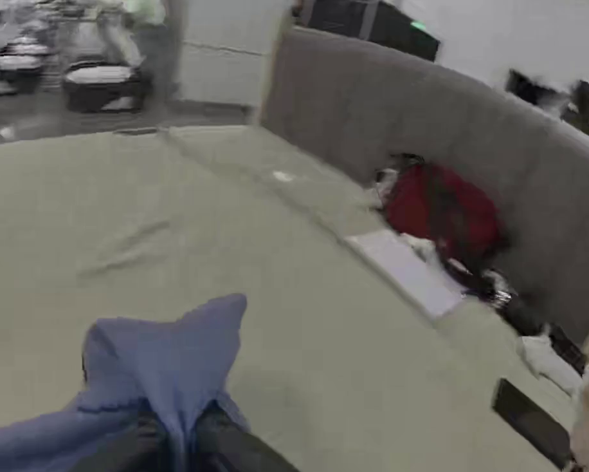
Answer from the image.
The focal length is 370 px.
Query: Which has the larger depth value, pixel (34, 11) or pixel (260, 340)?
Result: pixel (34, 11)
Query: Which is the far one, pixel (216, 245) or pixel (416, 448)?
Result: pixel (216, 245)
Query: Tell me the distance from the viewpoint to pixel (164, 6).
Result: 108.8 inches
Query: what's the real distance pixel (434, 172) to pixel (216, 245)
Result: 18.7 inches
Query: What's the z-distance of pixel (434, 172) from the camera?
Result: 28.9 inches
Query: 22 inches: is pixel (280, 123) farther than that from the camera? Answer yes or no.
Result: yes
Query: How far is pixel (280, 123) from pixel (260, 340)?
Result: 33.0 inches
